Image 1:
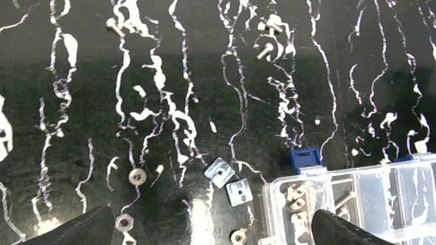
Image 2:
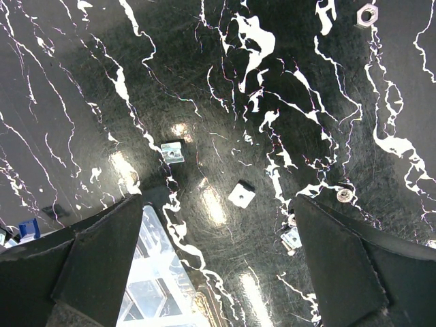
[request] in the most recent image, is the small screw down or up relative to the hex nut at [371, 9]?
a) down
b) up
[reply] a
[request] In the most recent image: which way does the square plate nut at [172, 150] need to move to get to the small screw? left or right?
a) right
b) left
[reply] a
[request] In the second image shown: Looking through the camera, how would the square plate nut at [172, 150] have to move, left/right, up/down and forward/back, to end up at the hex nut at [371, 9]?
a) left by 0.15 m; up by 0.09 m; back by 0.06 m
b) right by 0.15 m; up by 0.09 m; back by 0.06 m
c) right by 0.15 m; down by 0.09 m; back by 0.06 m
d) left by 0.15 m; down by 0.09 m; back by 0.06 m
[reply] b
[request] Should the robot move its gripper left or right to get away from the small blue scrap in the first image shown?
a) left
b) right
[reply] a
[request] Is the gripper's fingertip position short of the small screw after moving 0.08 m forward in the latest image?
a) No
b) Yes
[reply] a
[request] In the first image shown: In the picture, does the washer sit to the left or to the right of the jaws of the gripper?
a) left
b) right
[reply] a
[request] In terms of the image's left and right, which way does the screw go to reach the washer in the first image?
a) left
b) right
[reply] a
